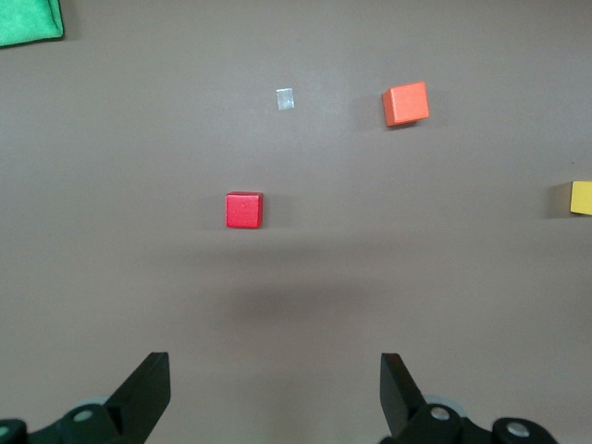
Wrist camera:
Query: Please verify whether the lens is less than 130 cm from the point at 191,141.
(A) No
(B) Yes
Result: B
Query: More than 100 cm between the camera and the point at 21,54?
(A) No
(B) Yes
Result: A
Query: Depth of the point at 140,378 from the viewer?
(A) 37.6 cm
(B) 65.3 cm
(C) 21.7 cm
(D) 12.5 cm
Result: D
